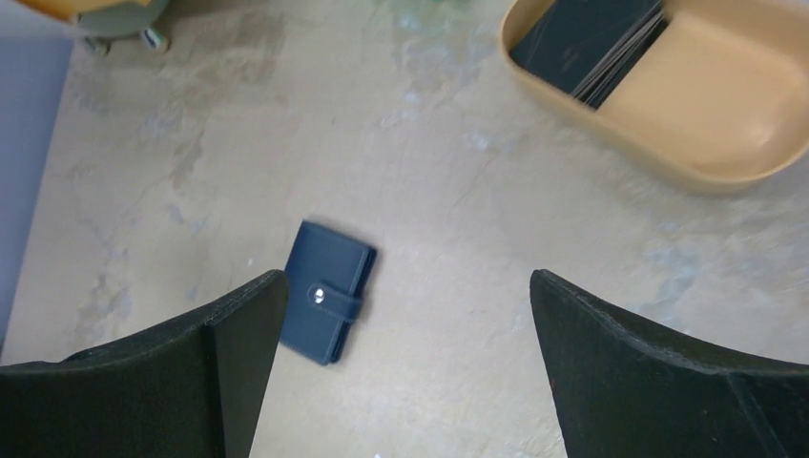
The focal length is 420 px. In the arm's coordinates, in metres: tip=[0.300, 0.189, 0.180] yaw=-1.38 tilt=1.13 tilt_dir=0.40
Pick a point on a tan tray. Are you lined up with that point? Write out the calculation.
Tan tray: at (703, 114)
Going straight down, the gripper lands at: (504, 297)
Offset right in the image ≈ 0.133 m
Offset up in the image ≈ 0.111 m
Image right, in the arm's axes = (cos(yaw), sin(yaw)) = (cos(-1.38), sin(-1.38)) = (0.190, -0.982)
Image up, in the arm's axes = (-sin(yaw), cos(yaw)) = (0.982, 0.190)
Move = offset right · image right + offset up · image up = 0.133 · (0.190, -0.982) + 0.111 · (0.982, 0.190) = (0.134, -0.110) m
Target = tip + move = (0.300, 0.189) + (0.134, -0.110) = (0.434, 0.079) m
Length of the move = √(0.134² + (-0.110)²) = 0.173 m
Lined up (within 0.02 m)? 0.173 ≥ 0.02, so no
